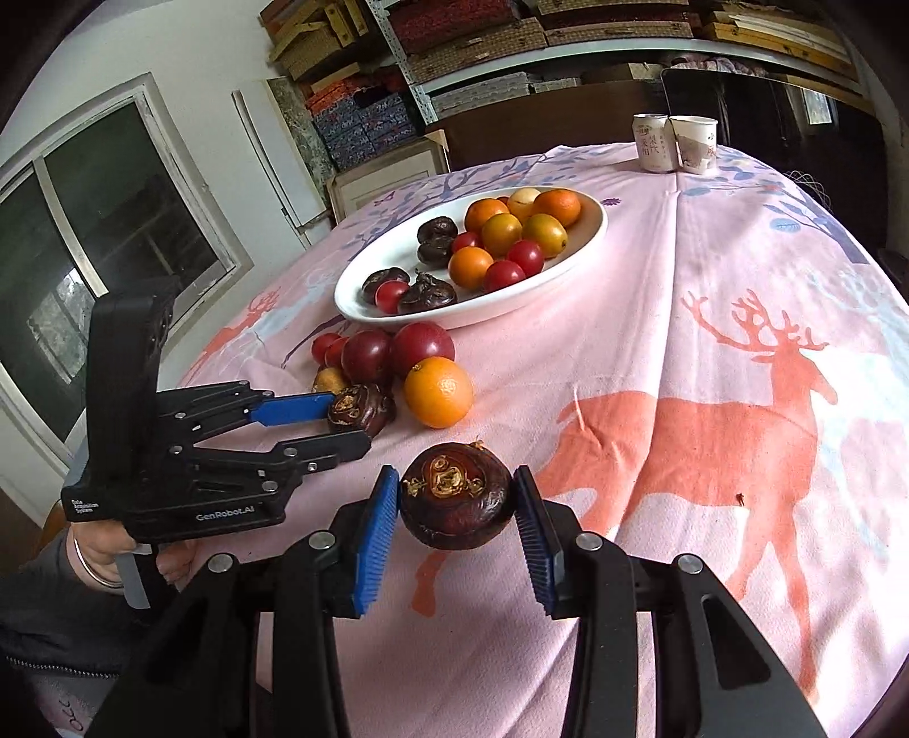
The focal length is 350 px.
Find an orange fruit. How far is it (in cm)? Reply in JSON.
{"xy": [437, 385], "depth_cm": 17.7}
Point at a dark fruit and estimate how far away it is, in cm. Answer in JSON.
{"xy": [455, 490], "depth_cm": 11.0}
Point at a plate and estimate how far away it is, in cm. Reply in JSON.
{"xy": [396, 247], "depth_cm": 37.5}
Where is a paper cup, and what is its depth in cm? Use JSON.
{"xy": [696, 134], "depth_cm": 29.2}
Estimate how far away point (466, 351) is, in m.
0.236
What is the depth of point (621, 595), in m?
0.057
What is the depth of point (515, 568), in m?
0.120
